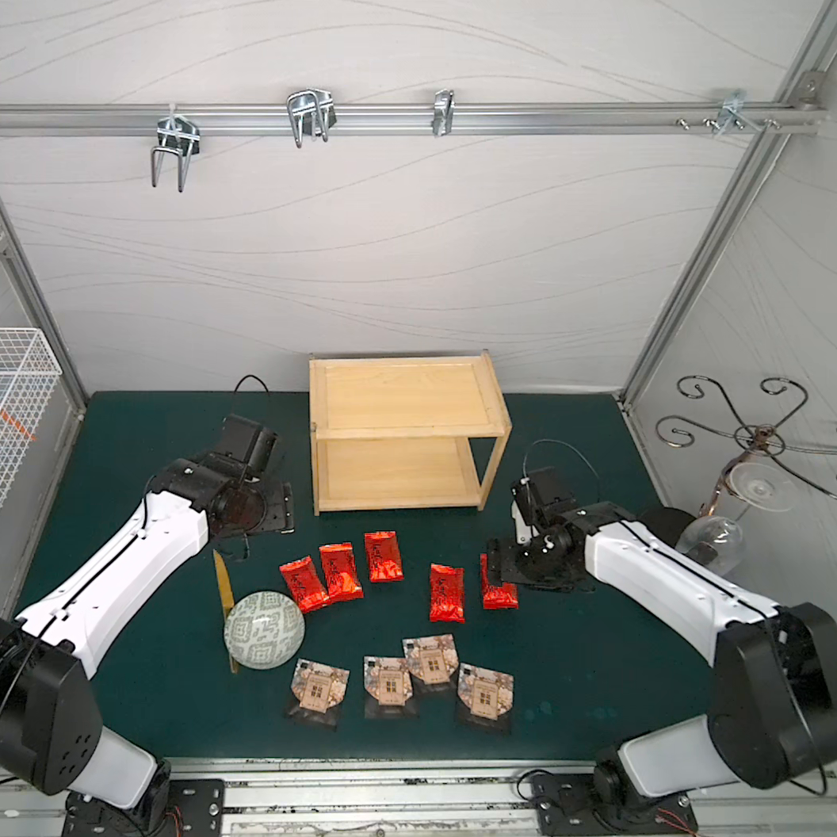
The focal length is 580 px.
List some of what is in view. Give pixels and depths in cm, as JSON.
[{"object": "small metal hook", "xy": [444, 117], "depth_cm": 79.6}, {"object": "clear wine glass", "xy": [765, 487], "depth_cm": 66.9}, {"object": "metal hook", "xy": [731, 113], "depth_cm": 78.0}, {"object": "aluminium crossbar", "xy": [373, 117], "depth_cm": 79.9}, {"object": "green patterned round bowl", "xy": [265, 629], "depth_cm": 90.3}]
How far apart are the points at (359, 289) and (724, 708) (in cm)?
82.6
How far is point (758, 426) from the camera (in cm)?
73.5
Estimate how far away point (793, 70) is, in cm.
79.5
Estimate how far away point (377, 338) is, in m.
1.186
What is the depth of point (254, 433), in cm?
65.8
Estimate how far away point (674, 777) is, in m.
0.584
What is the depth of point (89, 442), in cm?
120.1
